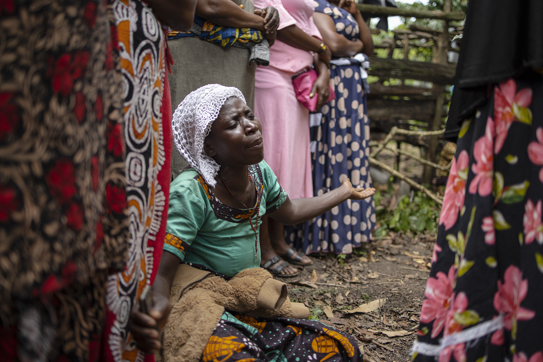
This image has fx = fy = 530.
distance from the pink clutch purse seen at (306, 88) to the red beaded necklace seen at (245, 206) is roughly 3.0 feet
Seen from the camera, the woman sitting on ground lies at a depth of 5.6 feet.
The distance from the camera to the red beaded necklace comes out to 5.7 feet.
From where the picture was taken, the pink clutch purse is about 8.1 feet away.
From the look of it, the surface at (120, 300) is 4.1 feet from the camera.
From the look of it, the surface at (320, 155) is 9.0 feet from the camera.
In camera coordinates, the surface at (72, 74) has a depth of 3.6 feet.
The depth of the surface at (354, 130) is 9.0 feet.
